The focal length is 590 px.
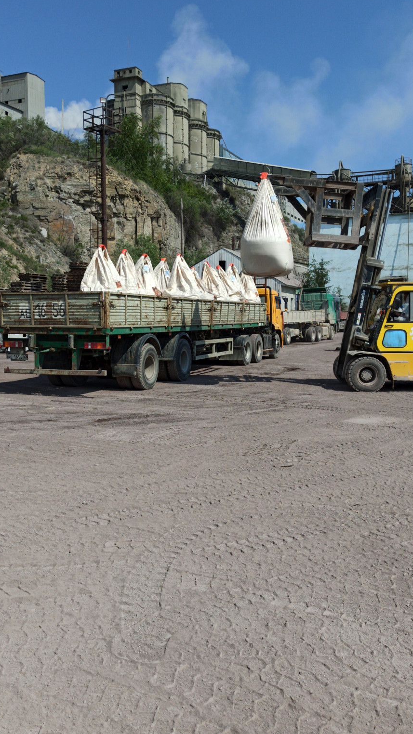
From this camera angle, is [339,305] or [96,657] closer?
[96,657]

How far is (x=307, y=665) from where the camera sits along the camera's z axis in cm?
288

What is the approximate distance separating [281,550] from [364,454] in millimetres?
3220

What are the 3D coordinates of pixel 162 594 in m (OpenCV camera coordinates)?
(-0.27, 1.38, 3.58)

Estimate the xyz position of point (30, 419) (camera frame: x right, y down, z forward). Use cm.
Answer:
(-284, 85, 944)

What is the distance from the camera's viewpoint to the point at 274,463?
6777 mm

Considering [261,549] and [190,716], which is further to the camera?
[261,549]

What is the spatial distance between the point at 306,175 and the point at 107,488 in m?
68.7

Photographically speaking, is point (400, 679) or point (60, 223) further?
point (60, 223)

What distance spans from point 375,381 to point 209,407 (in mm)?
3961

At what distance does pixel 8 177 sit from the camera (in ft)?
150

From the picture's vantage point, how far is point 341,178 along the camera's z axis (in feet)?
45.7

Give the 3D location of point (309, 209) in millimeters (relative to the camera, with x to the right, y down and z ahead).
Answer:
(2238, -3430, 12717)

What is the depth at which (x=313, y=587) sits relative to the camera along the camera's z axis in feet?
12.1

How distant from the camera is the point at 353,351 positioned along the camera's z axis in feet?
41.9

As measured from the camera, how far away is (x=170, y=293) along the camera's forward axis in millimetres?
15169

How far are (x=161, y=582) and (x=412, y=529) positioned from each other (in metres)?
2.16

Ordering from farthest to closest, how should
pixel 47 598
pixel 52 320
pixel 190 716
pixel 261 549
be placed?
1. pixel 52 320
2. pixel 261 549
3. pixel 47 598
4. pixel 190 716

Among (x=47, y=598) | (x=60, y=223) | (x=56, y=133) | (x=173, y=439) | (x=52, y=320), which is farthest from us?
(x=56, y=133)

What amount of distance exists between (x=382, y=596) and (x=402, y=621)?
29 centimetres

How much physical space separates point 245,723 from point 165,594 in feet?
3.88

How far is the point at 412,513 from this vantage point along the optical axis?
16.8 ft

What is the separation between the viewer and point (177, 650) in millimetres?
2989
